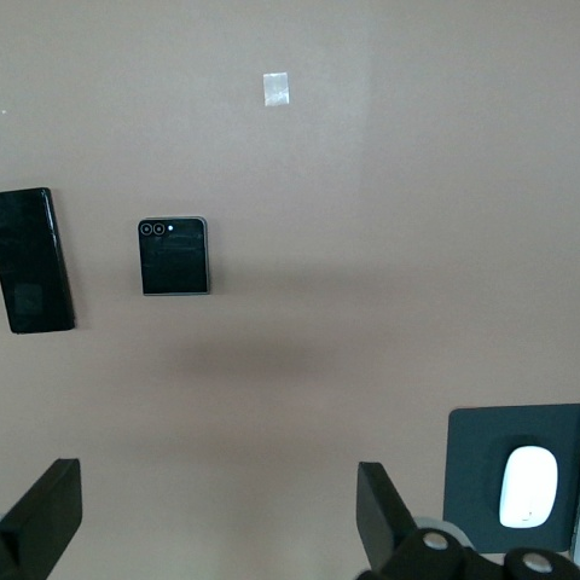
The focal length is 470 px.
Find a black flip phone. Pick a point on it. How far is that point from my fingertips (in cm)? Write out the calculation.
Where the fingertips would meet: at (220, 472), depth ≈ 16.4 cm
Black flip phone: at (19, 216), depth ≈ 49.6 cm
Ahead = object depth − fingertip depth = 49.6 − 16.4 = 33.2 cm
Right of the fingertips ≈ -23.5 cm
Down from the fingertips ≈ -14.6 cm
Straight-line distance = √(ahead² + right² + down²) = √(33.2² + (-23.5)² + (-14.6)²) = 43.2 cm
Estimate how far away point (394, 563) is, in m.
0.098
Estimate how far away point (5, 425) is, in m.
0.563
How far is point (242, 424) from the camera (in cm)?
55.5
